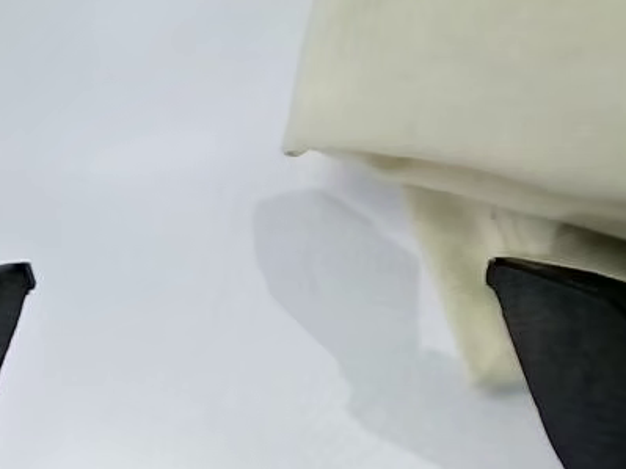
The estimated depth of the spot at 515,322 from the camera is 86mm.
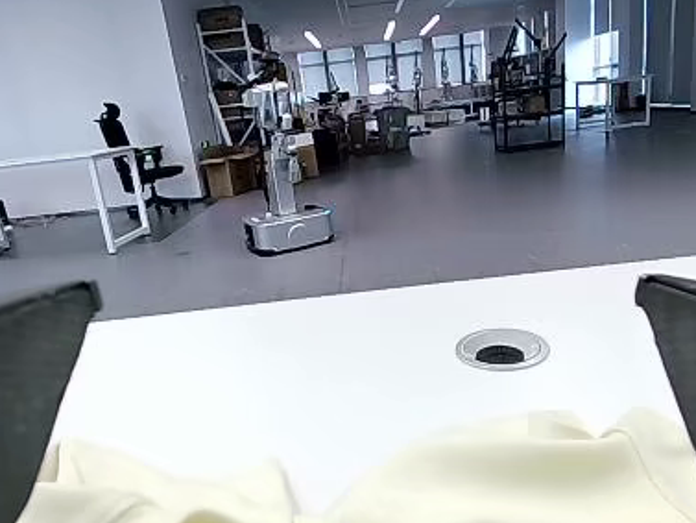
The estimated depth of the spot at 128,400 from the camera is 376mm.
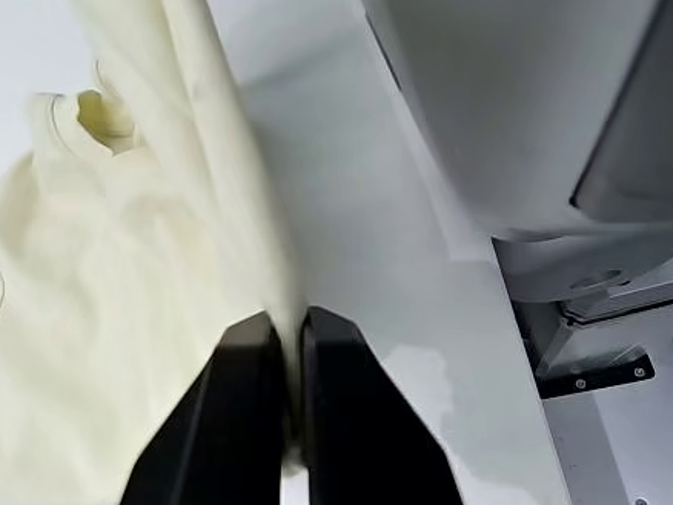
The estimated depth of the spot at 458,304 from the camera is 202mm.
